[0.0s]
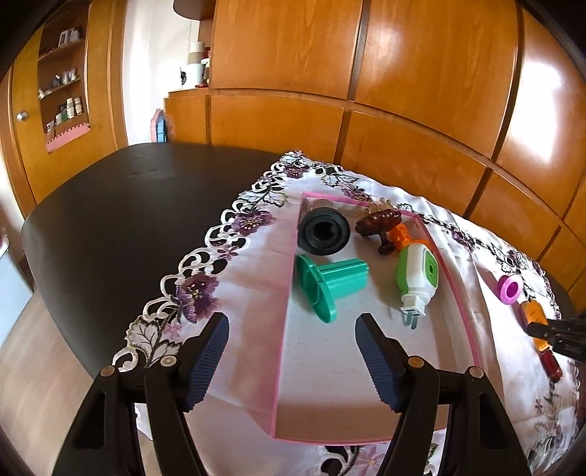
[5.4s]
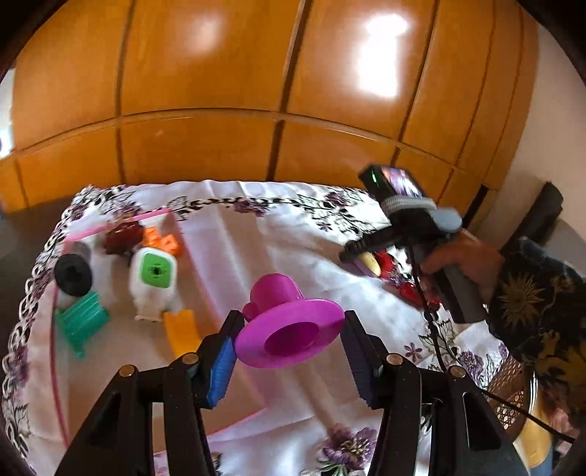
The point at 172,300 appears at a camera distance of 22.5 cm.
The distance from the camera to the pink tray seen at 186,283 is 24.6 cm.
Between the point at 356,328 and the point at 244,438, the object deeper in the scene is the point at 244,438.
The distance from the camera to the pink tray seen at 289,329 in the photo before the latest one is 19.5 cm.
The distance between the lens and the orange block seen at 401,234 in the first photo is 28.4 cm.
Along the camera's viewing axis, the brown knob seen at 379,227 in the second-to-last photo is 26.8 cm out.
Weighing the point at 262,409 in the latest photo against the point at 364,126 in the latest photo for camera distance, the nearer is the point at 262,409 in the latest photo.
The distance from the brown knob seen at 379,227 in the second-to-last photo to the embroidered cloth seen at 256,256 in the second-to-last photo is 15.6 cm.
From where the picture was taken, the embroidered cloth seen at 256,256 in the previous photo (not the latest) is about 26.0 cm away.
